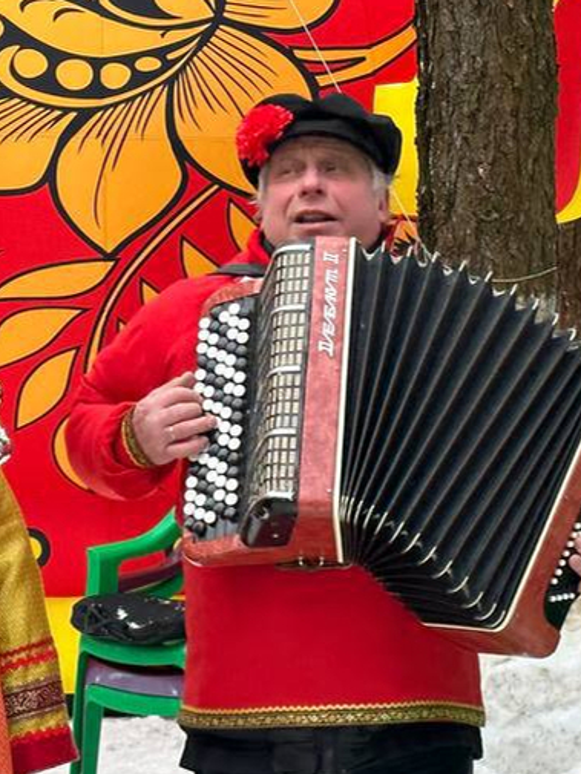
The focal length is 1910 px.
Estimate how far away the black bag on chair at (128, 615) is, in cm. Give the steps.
Endpoints: (71, 619), (185, 619)
Physical span ≈ 36.9 cm
Span in the image = 185 - 71 = 114 px
Depth = focal length * physical span / span in the image = 1910 * 36.9 / 114 = 618.2 cm
